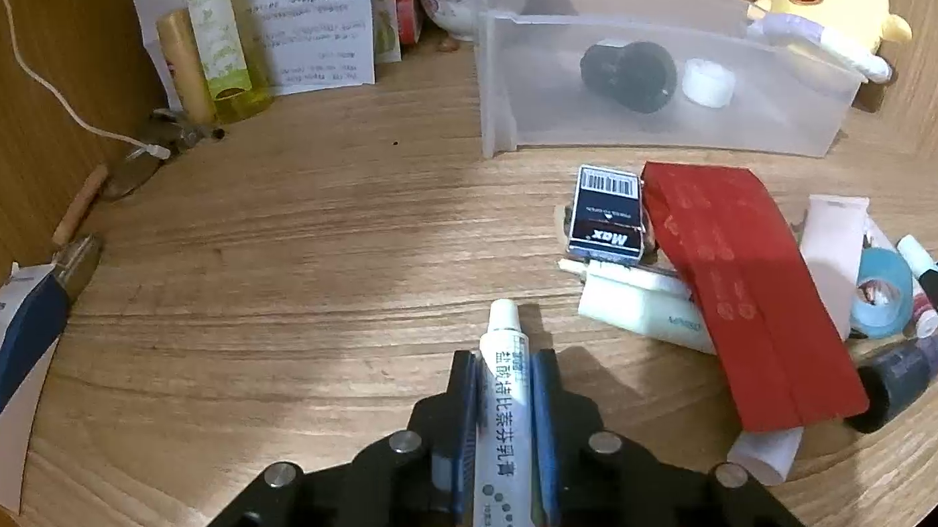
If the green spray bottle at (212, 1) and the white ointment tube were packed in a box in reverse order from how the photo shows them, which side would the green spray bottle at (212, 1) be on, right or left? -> right
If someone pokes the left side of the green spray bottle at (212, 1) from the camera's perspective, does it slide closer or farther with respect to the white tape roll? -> closer
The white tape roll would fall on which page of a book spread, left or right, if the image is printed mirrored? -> left
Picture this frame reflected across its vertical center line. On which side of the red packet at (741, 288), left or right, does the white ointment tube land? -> right
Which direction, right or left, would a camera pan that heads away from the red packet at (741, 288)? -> left
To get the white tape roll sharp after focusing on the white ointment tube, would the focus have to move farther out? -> yes
